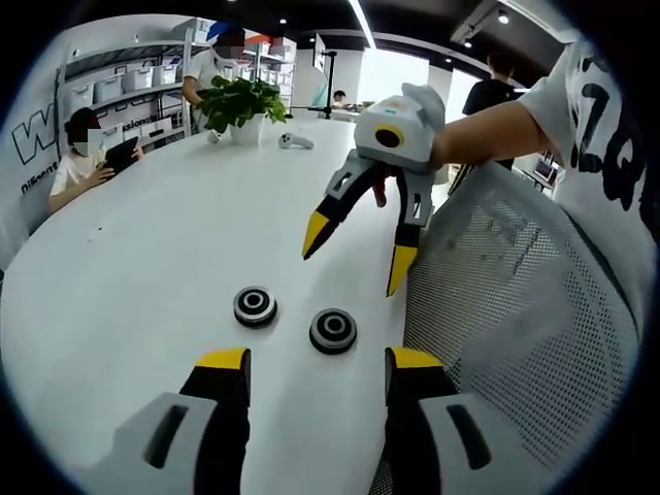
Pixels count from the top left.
Edge to edge, the small metal wheel seen at (333, 330) spans 0.04 metres.
